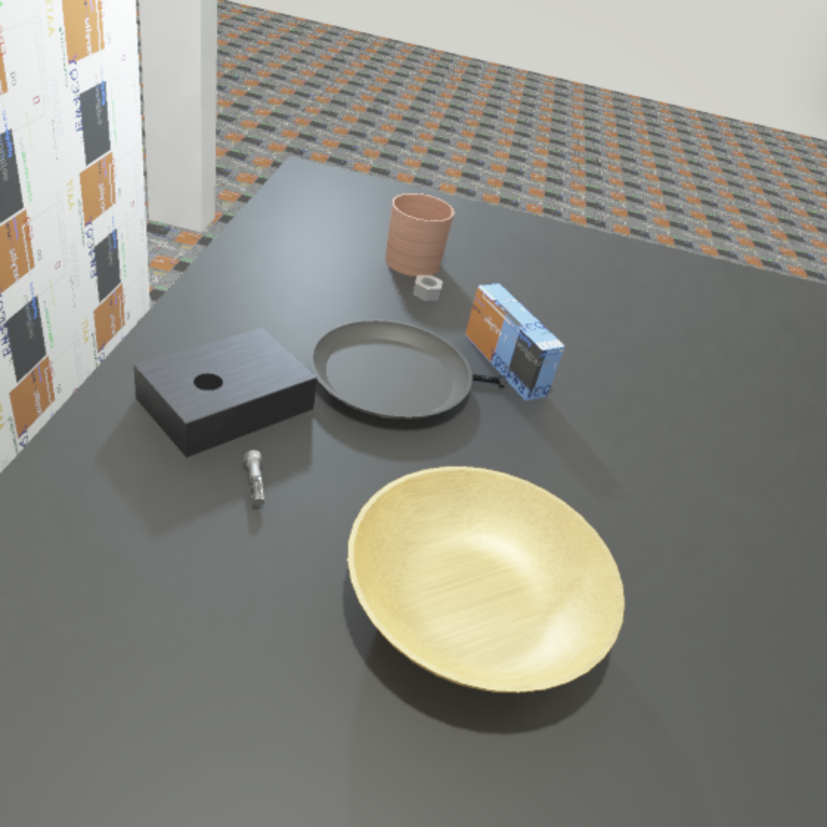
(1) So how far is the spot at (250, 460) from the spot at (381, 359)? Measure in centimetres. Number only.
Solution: 17.2
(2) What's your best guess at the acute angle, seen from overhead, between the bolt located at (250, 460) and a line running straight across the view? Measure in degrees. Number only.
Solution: 76
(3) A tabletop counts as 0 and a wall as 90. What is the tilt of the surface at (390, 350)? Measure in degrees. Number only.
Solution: 0
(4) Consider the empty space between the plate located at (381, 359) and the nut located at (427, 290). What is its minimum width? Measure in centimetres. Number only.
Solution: 7.2
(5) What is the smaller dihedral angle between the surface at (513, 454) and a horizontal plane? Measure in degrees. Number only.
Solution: 0
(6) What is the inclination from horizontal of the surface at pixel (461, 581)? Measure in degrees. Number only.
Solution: 0
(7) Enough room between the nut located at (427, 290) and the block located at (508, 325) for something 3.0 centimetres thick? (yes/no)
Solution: Yes.
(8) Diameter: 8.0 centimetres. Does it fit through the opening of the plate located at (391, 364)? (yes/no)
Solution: Yes.
